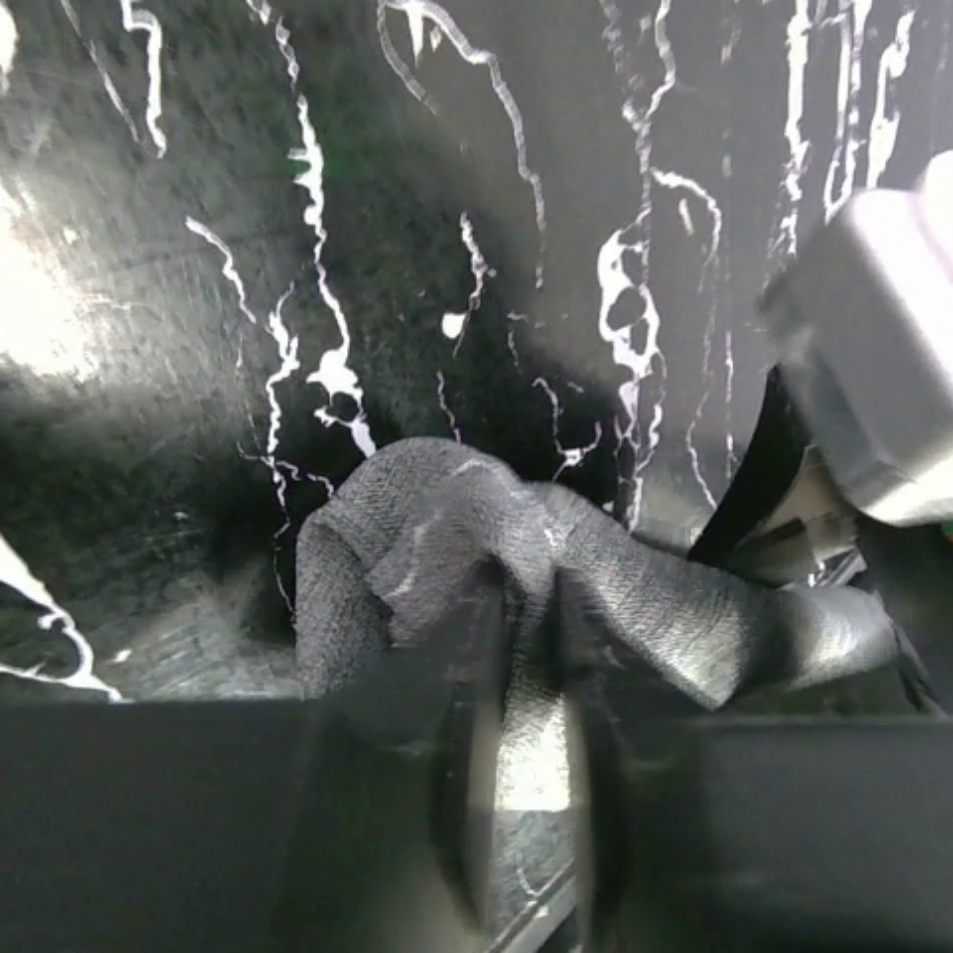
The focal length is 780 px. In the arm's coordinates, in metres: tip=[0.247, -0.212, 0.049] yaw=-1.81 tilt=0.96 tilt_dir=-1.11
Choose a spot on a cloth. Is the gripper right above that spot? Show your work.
Cloth: at (427, 511)
Spot straight below the gripper: (404, 529)
Error right in the picture ≈ -0.016 m (measured in the arm's xy plane; from this camera angle, the point appears right of the landing spot)
Error up in the picture ≈ 0.016 m
Picture right, in the arm's axes = (cos(yaw), sin(yaw)) = (cos(-1.81), sin(-1.81)) = (-0.237, -0.972)
Picture up, in the arm's axes = (-sin(yaw), cos(yaw)) = (0.972, -0.237)
Move = error right · picture right + error up · picture up = -0.016 · (-0.237, -0.972) + 0.016 · (0.972, -0.237) = (0.019, 0.012) m
Target = tip + move = (0.247, -0.212) + (0.019, 0.012) = (0.266, -0.200) m
Distance to move = √(0.019² + 0.012²) = 0.022 m
Lined up (within 0.02 m)? 0.022 ≥ 0.02, so no
